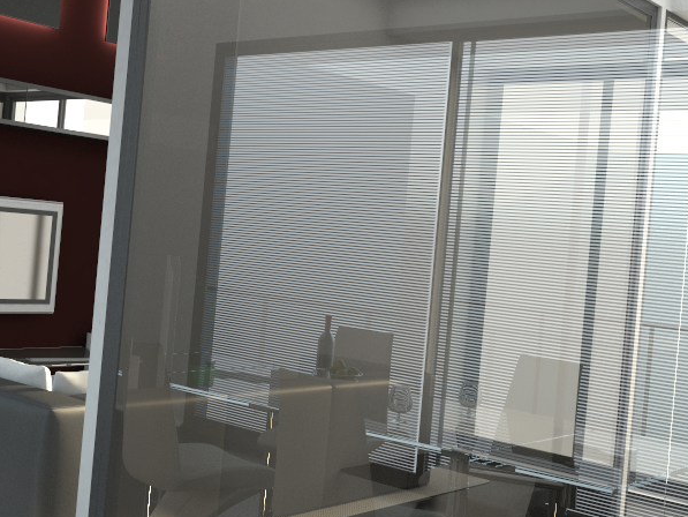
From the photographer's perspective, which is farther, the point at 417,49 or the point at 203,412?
the point at 203,412

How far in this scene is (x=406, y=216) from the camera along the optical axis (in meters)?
2.02

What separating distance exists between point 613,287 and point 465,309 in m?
0.30

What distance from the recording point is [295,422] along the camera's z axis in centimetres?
218

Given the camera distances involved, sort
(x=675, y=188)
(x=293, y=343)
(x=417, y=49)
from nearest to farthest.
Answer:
1. (x=675, y=188)
2. (x=417, y=49)
3. (x=293, y=343)

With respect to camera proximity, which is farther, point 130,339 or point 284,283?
point 130,339

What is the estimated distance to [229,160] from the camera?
7.66ft

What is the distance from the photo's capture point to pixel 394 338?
202 centimetres

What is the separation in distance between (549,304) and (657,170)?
0.30m

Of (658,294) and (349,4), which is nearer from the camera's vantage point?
(658,294)

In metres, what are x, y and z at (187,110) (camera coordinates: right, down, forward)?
(-0.38, -0.36, 2.43)

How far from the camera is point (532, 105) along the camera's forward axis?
1853 mm

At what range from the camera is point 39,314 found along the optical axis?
24.5 ft

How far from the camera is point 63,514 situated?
13.2 ft

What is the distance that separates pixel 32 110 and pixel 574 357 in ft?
19.2

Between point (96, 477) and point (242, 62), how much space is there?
3.62 feet

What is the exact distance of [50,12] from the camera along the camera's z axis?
286 inches

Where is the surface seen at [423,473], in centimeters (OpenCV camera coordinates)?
(15, 41, 197)

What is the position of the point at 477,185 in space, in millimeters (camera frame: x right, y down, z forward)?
(250, -137, 1919)

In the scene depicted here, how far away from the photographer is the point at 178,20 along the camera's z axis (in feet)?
8.10

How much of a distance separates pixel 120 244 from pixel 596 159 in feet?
4.20

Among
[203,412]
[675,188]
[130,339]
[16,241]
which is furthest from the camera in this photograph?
[16,241]

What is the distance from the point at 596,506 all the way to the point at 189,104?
1306 millimetres
